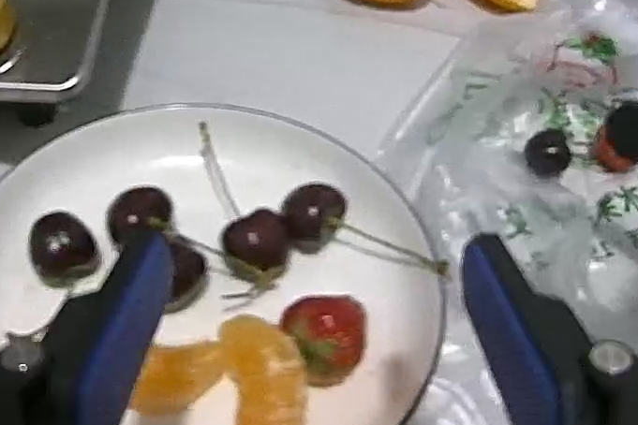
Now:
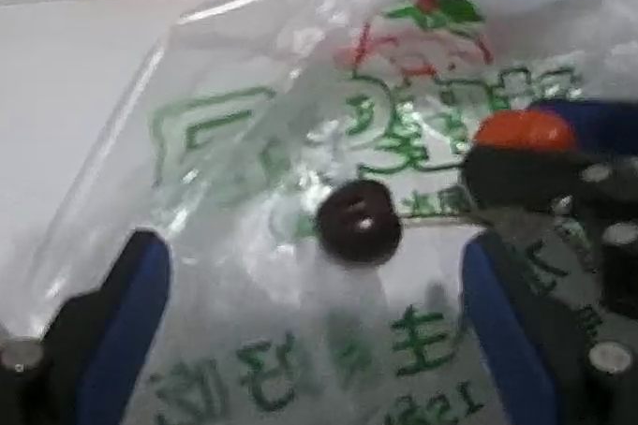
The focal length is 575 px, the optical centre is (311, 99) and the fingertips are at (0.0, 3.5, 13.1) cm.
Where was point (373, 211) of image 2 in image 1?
[557, 146]
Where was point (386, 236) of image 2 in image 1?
[562, 162]
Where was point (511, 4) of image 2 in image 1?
[633, 49]
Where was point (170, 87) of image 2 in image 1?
[464, 60]
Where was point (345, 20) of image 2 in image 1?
[550, 43]
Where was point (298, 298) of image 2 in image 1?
[516, 189]
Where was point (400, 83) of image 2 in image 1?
[561, 93]
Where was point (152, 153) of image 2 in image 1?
[449, 94]
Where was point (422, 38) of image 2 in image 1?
[581, 65]
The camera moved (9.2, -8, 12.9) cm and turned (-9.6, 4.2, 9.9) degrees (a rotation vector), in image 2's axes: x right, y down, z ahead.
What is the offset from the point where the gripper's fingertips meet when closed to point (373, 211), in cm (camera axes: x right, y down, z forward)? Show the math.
Same point in image 1: (557, 146)
Lens distortion: large, but it mostly cancels out here
With the camera's turn undone = (557, 146) rotated by (9.6, -4.2, -9.9) degrees = (506, 11)
Shift in y = 11 - 211 = -200 px
Pixels from centre = 11 - 99 = -88 px
Depth = (focal length · move down - pixels from centre · move ahead) / shift = (575 · (-8) - (-88) · 12.9) / (-200) = (-4600 - (-1135.2)) / (-200) = -3464.8 / (-200) = 17.3 cm
Right of the camera = (x - centre x) · depth / focal length = (373 - 311) · 17.3 / 575 = 1.9 cm
Down from the camera = (y - centre y) · depth / focal length = (211 - 99) · 17.3 / 575 = 3.4 cm
From the fingertips = (right, down, depth) - fingertips = (1.9, 3.4, 17.3) - (0.0, 3.5, 13.1) = (1.9, -0.1, 4.2) cm
Between the fingers? no
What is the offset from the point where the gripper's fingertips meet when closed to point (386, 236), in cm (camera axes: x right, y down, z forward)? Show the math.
Same point in image 1: (562, 162)
Lens distortion: large, but it mostly cancels out here
With the camera's turn undone = (562, 162) rotated by (9.6, -4.2, -9.9) degrees = (512, 26)
Shift in y = 26 - 236 = -210 px
Pixels from centre = 26 - 99 = -73 px
Depth = (focal length · move down - pixels from centre · move ahead) / shift = (575 · (-8) - (-73) · 12.9) / (-210) = (-4600 - (-941.7)) / (-210) = -3658.3 / (-210) = 17.4 cm
Right of the camera = (x - centre x) · depth / focal length = (386 - 311) · 17.4 / 575 = 2.3 cm
Down from the camera = (y - centre y) · depth / focal length = (236 - 99) · 17.4 / 575 = 4.1 cm
From the fingertips = (right, down, depth) - fingertips = (2.3, 4.1, 17.4) - (0.0, 3.5, 13.1) = (2.3, 0.6, 4.3) cm
Between the fingers? no
